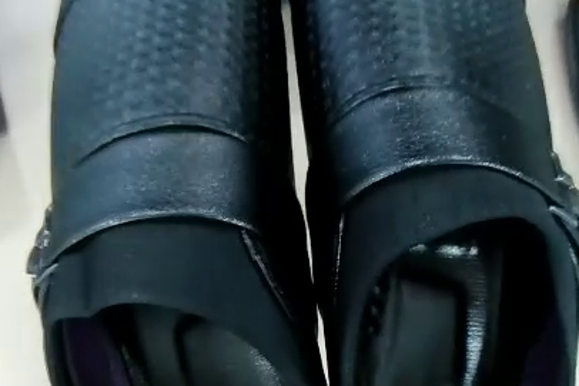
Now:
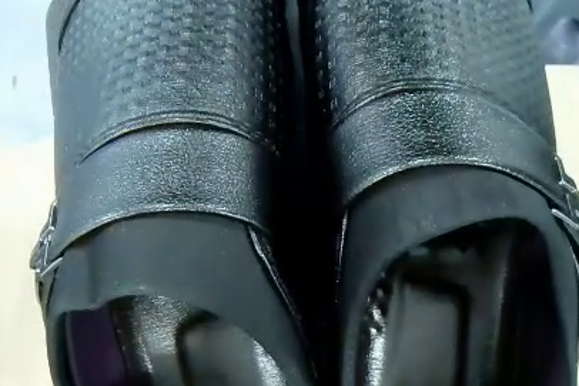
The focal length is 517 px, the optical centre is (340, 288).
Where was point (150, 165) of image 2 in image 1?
moved
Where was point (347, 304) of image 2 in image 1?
on the gripper
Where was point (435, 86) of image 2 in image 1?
moved
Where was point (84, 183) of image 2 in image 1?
moved
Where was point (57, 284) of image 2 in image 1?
on the gripper
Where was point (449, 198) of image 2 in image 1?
moved
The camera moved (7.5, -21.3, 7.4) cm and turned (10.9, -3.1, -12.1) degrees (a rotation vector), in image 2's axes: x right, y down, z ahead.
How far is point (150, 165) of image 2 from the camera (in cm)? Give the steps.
In image 1: it moved, so can't triangulate
Depth by eye ~ 10.5 cm
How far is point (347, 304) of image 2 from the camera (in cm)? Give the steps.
In image 1: it moves with the camera, so can't triangulate
Depth by eye ~ 10.9 cm
